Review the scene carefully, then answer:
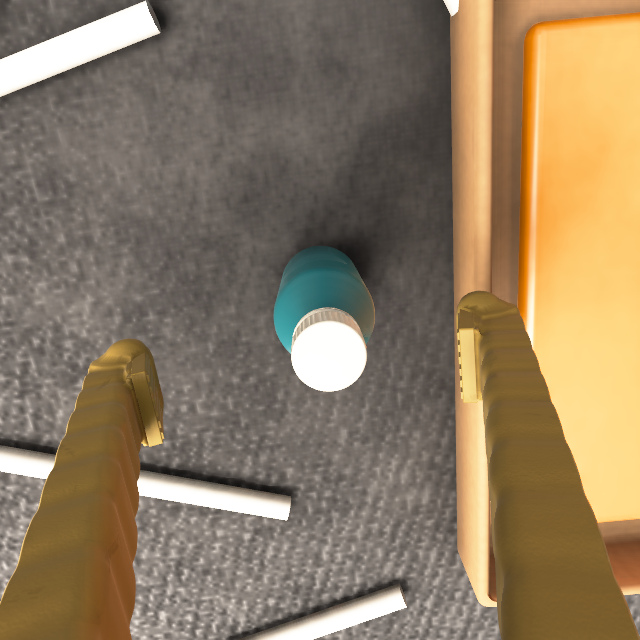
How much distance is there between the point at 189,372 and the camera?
317mm

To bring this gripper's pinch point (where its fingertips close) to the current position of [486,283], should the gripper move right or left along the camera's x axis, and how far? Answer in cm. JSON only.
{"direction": "right", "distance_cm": 9.3}

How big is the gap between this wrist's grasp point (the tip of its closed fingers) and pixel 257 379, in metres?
0.096

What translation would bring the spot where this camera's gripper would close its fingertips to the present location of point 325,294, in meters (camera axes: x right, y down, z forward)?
(0.008, -0.027, -0.029)

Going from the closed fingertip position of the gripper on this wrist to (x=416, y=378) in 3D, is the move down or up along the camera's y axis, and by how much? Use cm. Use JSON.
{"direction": "down", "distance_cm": 2.2}

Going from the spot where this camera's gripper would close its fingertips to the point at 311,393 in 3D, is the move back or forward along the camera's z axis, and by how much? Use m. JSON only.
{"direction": "forward", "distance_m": 0.090}

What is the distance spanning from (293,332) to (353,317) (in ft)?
0.085

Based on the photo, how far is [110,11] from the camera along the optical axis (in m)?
0.258

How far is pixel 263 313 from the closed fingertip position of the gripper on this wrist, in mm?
82

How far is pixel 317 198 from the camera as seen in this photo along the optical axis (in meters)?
0.288

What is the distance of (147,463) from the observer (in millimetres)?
335

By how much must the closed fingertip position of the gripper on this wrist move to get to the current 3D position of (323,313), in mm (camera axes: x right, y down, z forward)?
(7, -19, -50)

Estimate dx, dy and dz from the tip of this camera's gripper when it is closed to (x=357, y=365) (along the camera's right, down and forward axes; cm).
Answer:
(2.0, 0.0, -5.6)

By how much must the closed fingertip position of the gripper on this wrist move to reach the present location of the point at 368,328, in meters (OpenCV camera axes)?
(0.028, -0.013, -0.016)

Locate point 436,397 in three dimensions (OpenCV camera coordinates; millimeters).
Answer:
(78, 52, 326)

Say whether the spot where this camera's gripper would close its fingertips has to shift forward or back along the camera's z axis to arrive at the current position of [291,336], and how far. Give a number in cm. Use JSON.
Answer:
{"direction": "back", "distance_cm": 2.6}

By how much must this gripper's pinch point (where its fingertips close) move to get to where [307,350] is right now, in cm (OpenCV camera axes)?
(0.2, -0.5, -5.8)

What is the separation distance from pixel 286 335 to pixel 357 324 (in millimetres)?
37

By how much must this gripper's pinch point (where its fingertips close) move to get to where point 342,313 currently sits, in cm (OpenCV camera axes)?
(1.5, -1.9, -4.4)

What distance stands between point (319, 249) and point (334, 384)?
0.116 m
